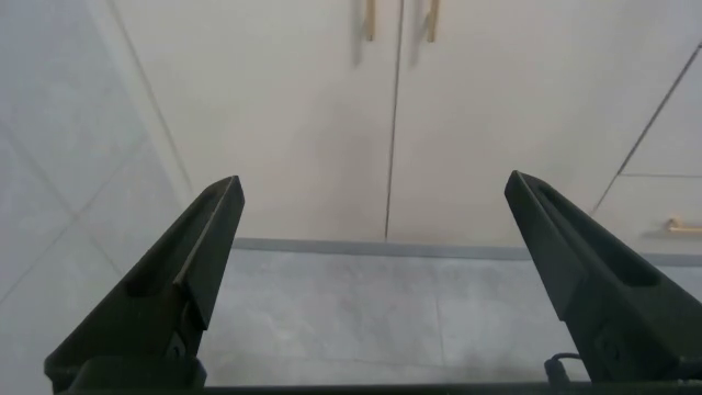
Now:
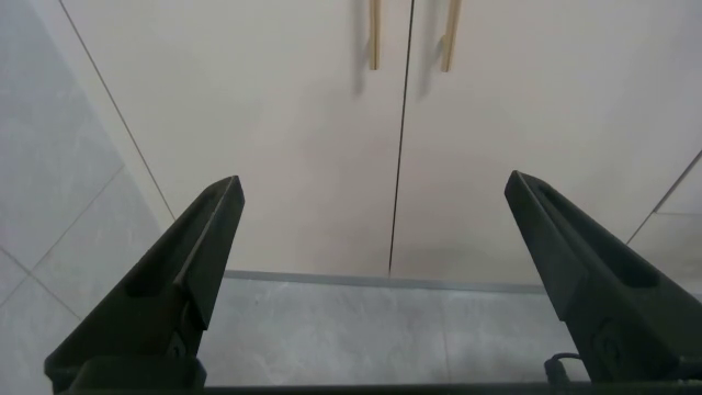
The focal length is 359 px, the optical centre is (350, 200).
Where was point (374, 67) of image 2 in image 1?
[370, 39]
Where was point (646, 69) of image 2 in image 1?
[600, 41]
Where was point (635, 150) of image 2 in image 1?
[597, 115]
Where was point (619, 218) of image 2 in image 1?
[588, 180]
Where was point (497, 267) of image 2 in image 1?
[483, 230]
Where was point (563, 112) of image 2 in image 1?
[533, 80]
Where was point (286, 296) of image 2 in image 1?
[291, 264]
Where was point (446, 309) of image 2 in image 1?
[439, 275]
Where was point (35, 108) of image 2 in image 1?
[80, 75]
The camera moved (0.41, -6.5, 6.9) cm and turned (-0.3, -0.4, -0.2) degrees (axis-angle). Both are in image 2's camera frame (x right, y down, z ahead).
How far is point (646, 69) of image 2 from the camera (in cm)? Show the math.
In image 1: (600, 41)
Lens distortion: small
With the camera's turn undone = (600, 41) rotated by (0.3, 0.4, 0.2) degrees = (605, 39)
Disparity in x = 605 - 646 = -41 px
Pixels from centre = 605 - 350 = 255 px
Depth = (focal length × move right - pixels from centre × move ahead) / disparity = (359 × 0.41 - 255 × 6.9) / (-41) = (147.19 - 1759.5) / (-41) = -1612.31 / (-41) = 39.3 cm
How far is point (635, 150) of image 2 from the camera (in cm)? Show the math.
In image 1: (597, 115)
Lens distortion: small
With the camera's turn undone = (597, 115) rotated by (0.3, 0.4, 0.2) degrees = (601, 113)
Disparity in y = 113 - 150 = -37 px
Pixels from centre = 113 - 200 = -87 px
Depth = (focal length × move down - pixels from centre × move ahead) / disparity = (359 × (-6.5) - (-87) × 6.9) / (-37) = (-2333.5 - (-600.3)) / (-37) = -1733.2 / (-37) = 46.8 cm
